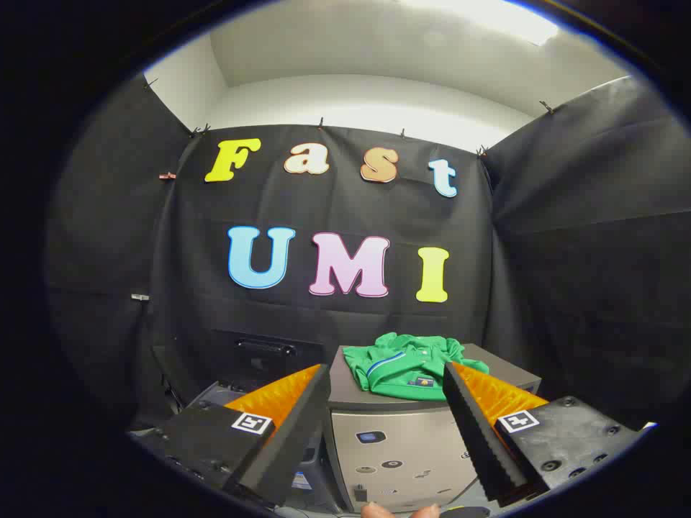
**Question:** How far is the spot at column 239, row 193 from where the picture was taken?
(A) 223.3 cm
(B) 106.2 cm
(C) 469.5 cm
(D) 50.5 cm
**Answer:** (B)

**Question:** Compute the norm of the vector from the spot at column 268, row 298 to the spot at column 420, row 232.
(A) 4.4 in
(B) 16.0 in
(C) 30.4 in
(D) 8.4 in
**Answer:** (C)

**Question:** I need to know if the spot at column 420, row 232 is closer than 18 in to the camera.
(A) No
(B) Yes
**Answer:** (A)

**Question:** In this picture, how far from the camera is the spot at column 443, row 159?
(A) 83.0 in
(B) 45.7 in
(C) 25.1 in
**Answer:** (B)

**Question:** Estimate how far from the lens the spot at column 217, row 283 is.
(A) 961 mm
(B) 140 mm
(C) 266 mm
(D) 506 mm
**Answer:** (A)

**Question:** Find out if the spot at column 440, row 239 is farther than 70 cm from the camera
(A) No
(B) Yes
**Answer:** (B)

